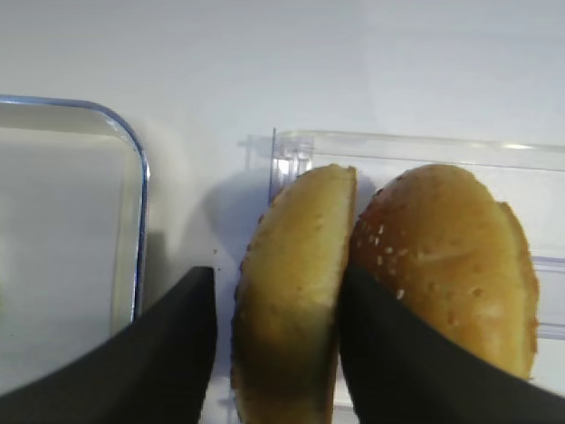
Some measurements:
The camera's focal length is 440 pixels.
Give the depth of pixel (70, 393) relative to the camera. Around 6.2 cm.
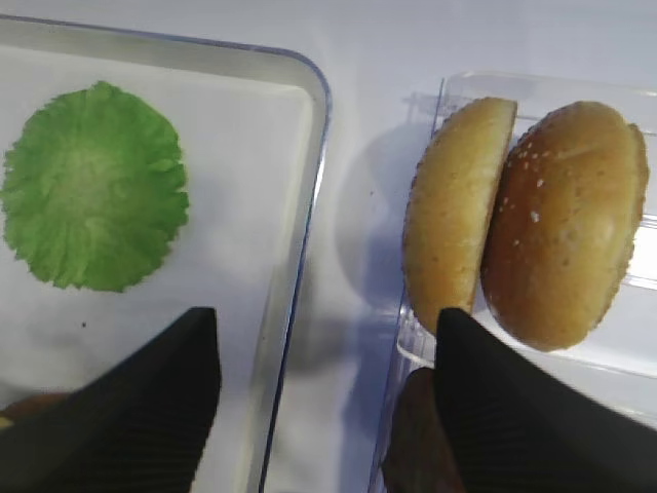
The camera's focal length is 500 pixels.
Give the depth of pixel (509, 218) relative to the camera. Around 17.5 cm.
